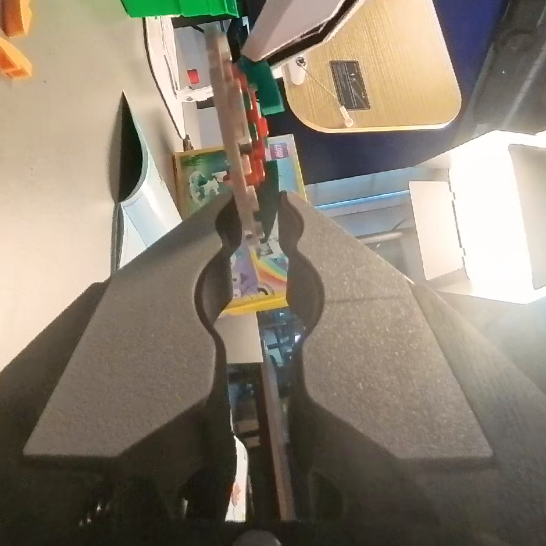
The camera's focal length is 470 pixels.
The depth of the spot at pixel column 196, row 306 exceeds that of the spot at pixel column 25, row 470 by one inch.
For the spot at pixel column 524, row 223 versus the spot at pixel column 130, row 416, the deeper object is the spot at pixel column 524, row 223.
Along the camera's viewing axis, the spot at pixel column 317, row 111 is twenty-one inches out.
